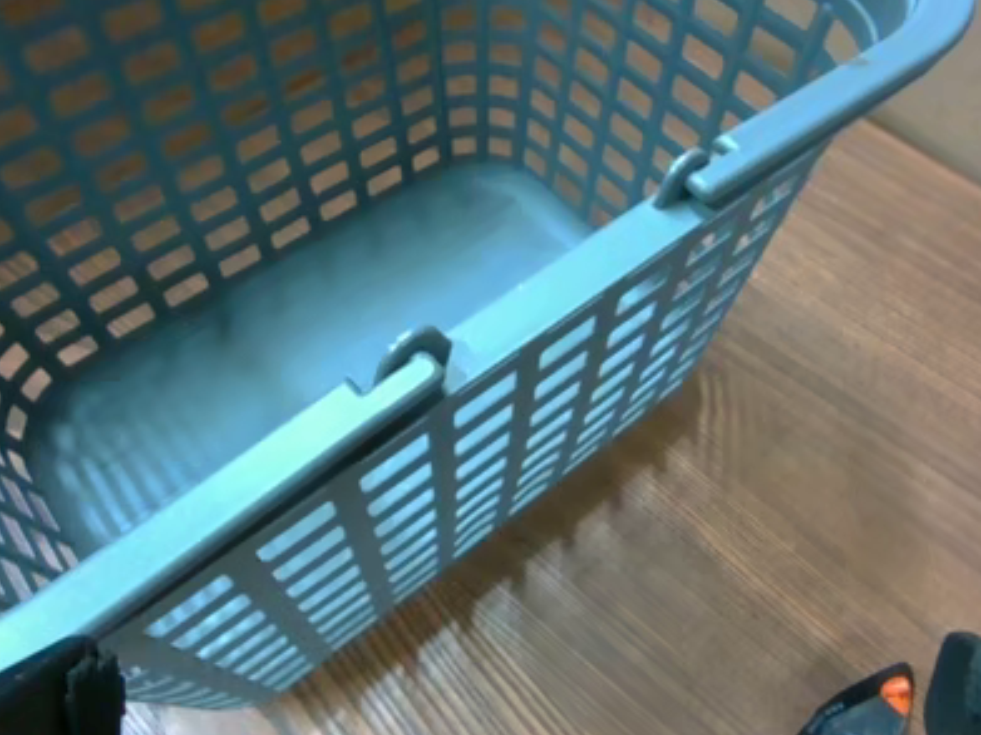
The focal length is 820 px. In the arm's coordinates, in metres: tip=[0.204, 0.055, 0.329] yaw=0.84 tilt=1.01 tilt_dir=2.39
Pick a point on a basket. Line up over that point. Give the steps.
Basket: at (247, 237)
Spot straight below the gripper: below the image
Error right in the image: about -0.158 m
Error up in the image: about 0.317 m
Image right, in the arm's axes = (cos(yaw), sin(yaw)) = (cos(0.84), sin(0.84)) = (0.667, 0.745)
Image up, in the arm's axes = (-sin(yaw), cos(yaw)) = (-0.745, 0.667)
Move = error right * image right + error up * image up = -0.158 * (0.667, 0.745) + 0.317 * (-0.745, 0.667) = (-0.342, 0.094) m
Target = tip + move = (0.204, 0.055) + (-0.342, 0.094) = (-0.138, 0.149) m
Length of the move = sqrt((-0.342)^2 + 0.094^2) = 0.355 m
Lined up to begin with (within 0.02 m)? 0.355 >= 0.02, so no
